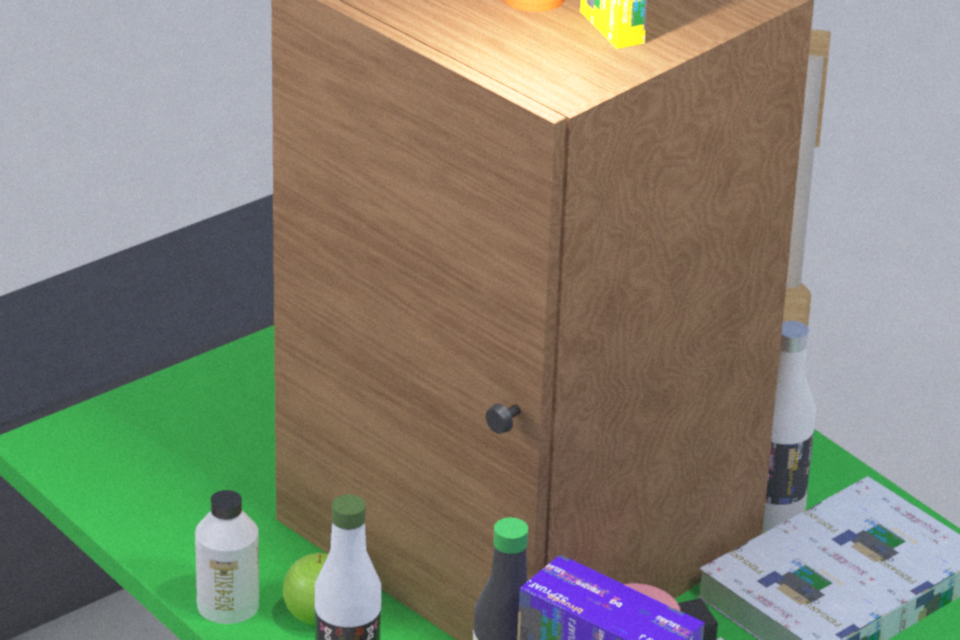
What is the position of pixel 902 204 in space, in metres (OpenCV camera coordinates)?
(0.727, -0.199, 5.479)

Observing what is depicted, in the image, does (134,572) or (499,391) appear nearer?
(499,391)

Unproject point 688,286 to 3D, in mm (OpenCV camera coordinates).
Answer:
(189, -30, 2891)

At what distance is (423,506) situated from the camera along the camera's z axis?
2.997m

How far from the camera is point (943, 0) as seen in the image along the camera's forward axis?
6.106m

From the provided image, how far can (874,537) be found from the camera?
314.0cm

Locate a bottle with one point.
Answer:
[790,431]

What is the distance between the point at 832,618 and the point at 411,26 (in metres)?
0.717

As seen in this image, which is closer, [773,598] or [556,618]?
[556,618]

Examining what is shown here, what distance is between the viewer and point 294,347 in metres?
3.050

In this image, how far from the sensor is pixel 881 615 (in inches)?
119.64

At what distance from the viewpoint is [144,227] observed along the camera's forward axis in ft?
17.549

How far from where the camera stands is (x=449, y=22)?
278.6cm

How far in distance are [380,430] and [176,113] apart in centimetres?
274.5

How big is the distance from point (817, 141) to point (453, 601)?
1.446m

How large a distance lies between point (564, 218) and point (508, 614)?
1.232 ft

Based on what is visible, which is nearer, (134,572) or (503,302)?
(503,302)

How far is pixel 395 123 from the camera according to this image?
2.803 m
